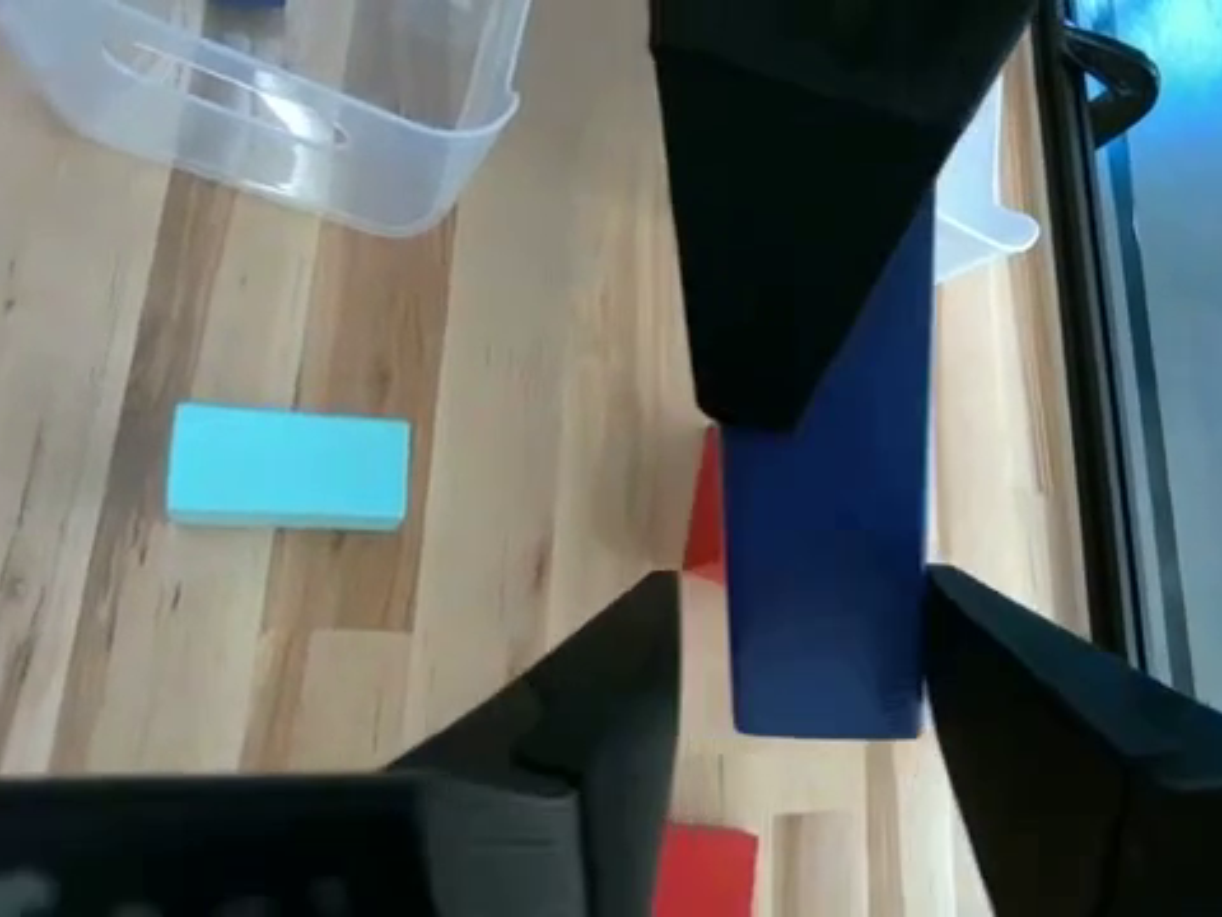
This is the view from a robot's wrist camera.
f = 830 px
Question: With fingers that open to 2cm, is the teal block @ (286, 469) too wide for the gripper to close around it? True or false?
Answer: True

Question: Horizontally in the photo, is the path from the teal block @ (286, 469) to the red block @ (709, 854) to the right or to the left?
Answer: right

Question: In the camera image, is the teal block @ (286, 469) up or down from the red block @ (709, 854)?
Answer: up

